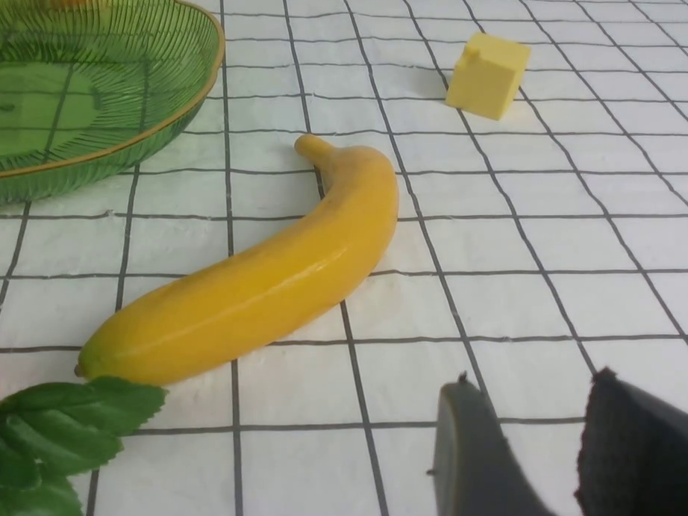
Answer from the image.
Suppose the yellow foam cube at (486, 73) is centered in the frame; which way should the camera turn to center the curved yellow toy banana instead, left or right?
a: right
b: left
b

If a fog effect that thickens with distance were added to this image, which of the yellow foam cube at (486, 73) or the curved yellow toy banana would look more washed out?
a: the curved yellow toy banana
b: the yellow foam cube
b

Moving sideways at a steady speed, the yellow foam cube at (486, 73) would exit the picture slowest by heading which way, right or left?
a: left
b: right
a

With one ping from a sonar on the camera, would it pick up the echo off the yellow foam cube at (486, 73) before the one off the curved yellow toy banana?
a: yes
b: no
b

